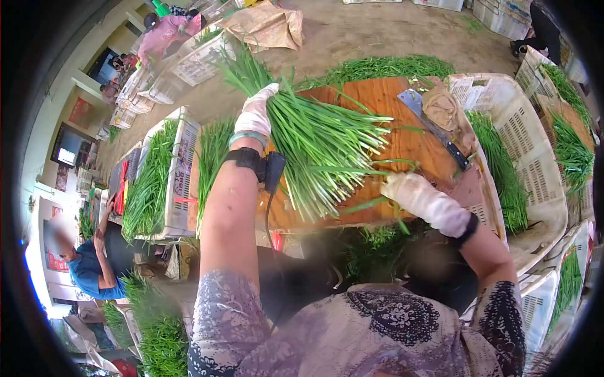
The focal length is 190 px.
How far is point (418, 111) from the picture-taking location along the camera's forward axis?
429 millimetres

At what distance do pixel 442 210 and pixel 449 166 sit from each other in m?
0.180

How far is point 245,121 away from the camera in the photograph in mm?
320

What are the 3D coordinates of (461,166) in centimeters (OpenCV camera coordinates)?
(35.5, -5.4, 36.5)

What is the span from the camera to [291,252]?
831 mm

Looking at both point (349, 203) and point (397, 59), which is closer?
point (349, 203)

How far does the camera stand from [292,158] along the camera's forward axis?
382mm

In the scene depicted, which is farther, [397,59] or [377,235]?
[397,59]

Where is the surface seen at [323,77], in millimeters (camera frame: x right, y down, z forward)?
(52, -643, 986)

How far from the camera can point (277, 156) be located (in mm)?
329

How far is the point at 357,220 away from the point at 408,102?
0.347 m

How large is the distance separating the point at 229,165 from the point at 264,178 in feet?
0.211

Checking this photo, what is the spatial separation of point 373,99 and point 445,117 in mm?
202

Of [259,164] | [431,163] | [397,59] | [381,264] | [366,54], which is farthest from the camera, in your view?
[366,54]

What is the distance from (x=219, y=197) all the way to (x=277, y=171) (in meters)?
0.112

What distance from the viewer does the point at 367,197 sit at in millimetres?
428

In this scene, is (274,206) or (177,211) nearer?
(274,206)

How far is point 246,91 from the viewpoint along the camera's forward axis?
1.146 feet

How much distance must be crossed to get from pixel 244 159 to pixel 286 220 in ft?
0.695

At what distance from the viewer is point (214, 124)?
0.603 meters

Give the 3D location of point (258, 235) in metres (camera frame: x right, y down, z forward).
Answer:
(-0.259, 0.218, 0.851)

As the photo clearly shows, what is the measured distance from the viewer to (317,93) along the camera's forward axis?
1.723 ft

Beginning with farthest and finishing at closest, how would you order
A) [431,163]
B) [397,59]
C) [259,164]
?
[397,59]
[431,163]
[259,164]
